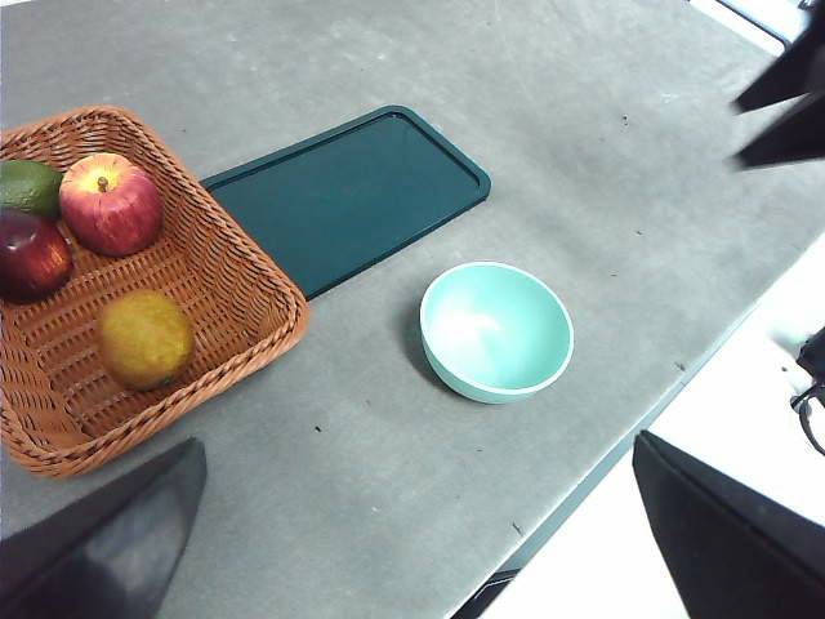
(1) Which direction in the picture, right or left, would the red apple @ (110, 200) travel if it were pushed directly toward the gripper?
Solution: Right
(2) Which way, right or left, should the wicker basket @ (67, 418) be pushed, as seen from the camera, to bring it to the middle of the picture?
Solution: Right
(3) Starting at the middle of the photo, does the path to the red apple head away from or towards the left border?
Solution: Towards
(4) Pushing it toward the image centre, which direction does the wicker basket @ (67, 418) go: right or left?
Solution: Right
